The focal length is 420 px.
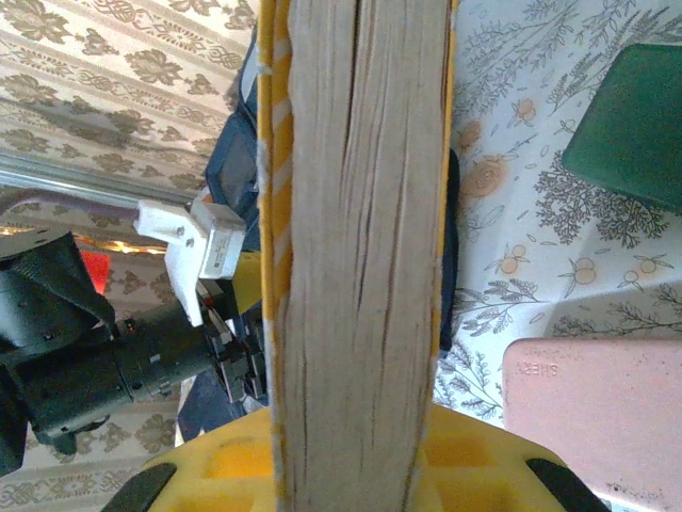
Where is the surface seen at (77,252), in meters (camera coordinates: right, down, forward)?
(-0.158, -0.002, 0.244)

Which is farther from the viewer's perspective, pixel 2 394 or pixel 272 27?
pixel 2 394

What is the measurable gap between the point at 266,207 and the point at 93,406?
268mm

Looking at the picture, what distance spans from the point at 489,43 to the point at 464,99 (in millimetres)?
43

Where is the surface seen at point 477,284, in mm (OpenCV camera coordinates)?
(92, 20, 287)

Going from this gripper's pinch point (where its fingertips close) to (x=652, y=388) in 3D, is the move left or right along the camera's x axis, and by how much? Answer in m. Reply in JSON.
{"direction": "right", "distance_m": 0.125}

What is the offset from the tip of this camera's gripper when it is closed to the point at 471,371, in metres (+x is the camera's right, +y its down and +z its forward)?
(0.085, 0.043, 0.188)

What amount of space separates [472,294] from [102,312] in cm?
24.1

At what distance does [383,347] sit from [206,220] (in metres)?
0.223

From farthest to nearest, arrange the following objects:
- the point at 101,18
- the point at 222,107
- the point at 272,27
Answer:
1. the point at 222,107
2. the point at 101,18
3. the point at 272,27

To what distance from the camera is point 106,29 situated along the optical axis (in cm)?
50.5

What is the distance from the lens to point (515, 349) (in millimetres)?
227

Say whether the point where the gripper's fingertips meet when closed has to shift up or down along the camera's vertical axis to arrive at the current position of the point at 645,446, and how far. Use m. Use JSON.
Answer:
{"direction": "down", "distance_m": 0.042}

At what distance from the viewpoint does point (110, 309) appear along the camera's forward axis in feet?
0.857

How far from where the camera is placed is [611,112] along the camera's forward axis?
208mm

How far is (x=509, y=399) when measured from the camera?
0.225 m

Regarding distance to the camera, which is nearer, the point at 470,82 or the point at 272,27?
the point at 272,27

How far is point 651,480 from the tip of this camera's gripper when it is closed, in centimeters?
15.1

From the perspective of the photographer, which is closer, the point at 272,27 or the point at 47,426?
the point at 272,27

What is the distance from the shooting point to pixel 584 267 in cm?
23.3

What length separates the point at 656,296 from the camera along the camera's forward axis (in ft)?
0.668

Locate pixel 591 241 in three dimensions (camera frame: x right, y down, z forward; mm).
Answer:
(139, -8, 231)

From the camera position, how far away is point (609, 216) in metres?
0.226

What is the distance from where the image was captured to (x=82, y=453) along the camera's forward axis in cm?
69.6

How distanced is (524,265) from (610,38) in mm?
140

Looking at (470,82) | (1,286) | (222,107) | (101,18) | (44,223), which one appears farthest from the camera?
(44,223)

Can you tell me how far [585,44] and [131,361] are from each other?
345mm
